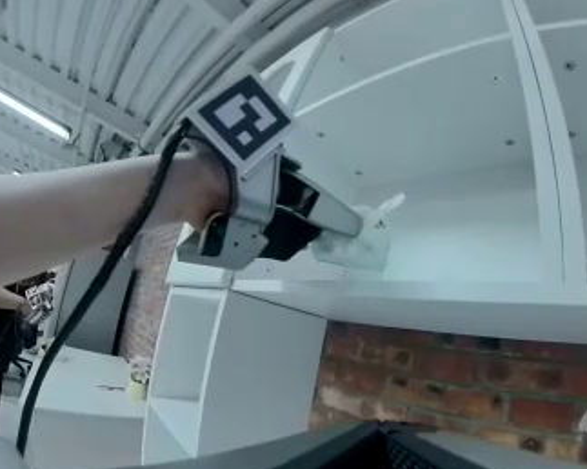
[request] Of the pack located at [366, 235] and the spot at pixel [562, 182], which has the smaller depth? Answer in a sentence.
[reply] Checking the pack located at [366, 235] against the spot at pixel [562, 182], the one with less depth is the spot at pixel [562, 182].
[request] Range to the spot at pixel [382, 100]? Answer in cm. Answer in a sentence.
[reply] The estimated depth of the spot at pixel [382, 100] from the camera is 40.9 cm.
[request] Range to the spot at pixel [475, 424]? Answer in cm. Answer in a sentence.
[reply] Seen from the camera, the spot at pixel [475, 424] lies at a depth of 31.5 cm.
